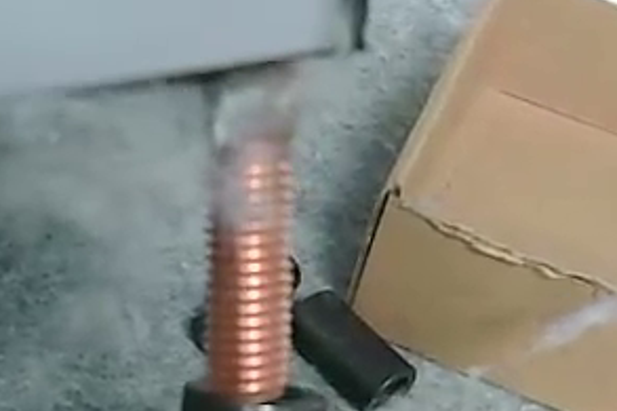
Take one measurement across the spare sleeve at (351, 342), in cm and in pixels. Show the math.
Physical span ≈ 1.9 cm
Endpoints: (319, 374), (369, 325)
Span in the image = √((369 - 319)² + (374 - 325)²) = 70 px
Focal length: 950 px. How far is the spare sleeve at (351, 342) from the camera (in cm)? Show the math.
Depth = focal length × physical span / span in the image = 950 × 1.9 / 70 = 25.8 cm
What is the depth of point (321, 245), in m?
0.298
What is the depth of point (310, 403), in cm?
12.5
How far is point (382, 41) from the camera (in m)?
0.394
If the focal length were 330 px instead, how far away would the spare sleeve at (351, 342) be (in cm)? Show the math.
Depth = focal length × physical span / span in the image = 330 × 1.9 / 70 = 9.0 cm
